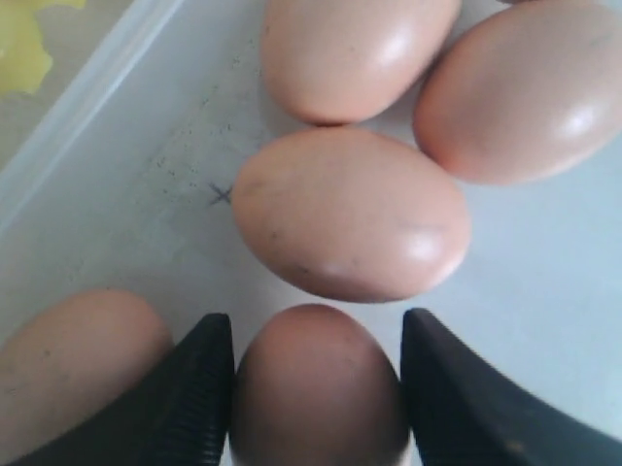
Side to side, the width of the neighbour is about 0.04m.
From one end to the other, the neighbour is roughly 0.06m.
